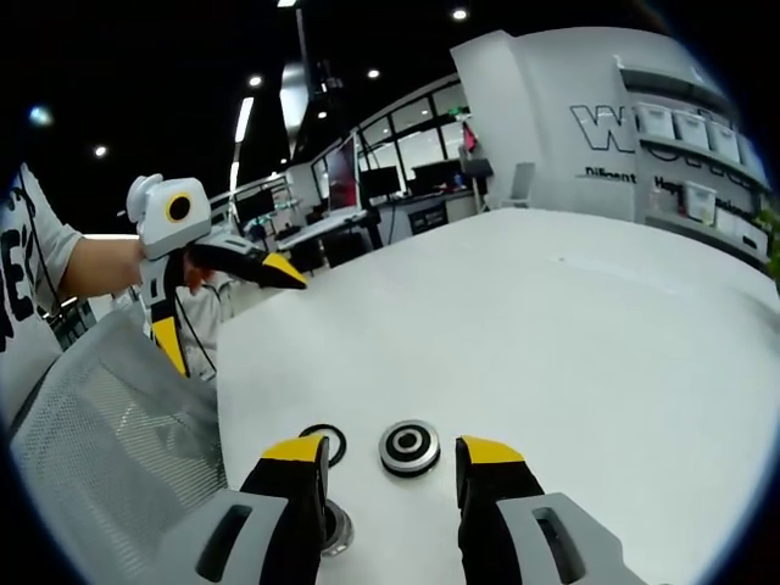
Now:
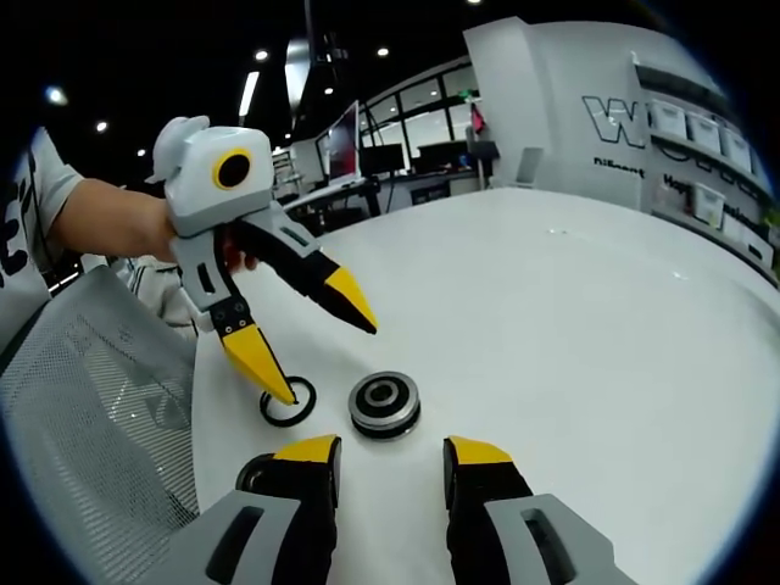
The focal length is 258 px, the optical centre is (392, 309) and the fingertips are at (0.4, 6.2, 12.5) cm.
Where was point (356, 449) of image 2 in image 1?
[386, 485]
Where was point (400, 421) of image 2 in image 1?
[424, 464]
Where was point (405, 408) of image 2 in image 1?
[428, 453]
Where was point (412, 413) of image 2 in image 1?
[434, 456]
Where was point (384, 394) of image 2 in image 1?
[410, 441]
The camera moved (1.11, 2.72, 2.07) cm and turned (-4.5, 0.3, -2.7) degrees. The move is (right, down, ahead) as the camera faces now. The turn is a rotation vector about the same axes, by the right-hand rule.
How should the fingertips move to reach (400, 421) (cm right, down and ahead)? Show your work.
In image 1: (424, 464)
Lens distortion: too large to triangulate
Estimated depth ≈ 12.9 cm
Right of the camera ≈ 0.4 cm
Down from the camera ≈ 6.0 cm
Offset = (right, down, depth) - fingertips = (0.4, 6.0, 12.9) - (0.4, 6.2, 12.5) = (0.0, -0.2, 0.4) cm
Would closing now pinch that exact spot? yes
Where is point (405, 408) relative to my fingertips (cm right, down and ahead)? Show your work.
In image 1: (428, 453)
Lens distortion: too large to triangulate
Estimated depth ≈ 13.2 cm
Right of the camera ≈ 0.7 cm
Down from the camera ≈ 5.4 cm
Offset = (right, down, depth) - fingertips = (0.7, 5.4, 13.2) - (0.4, 6.2, 12.5) = (0.3, -0.8, 0.7) cm
Would closing now pinch that exact spot? maybe
